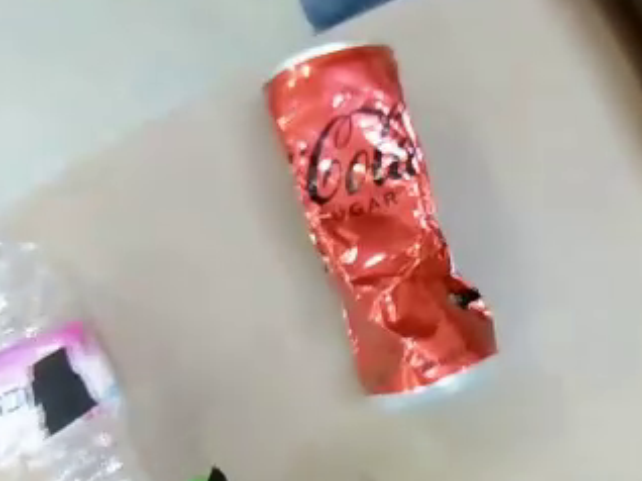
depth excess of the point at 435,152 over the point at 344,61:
45 millimeters.
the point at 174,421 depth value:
283 millimeters.
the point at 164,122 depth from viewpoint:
295 millimeters.
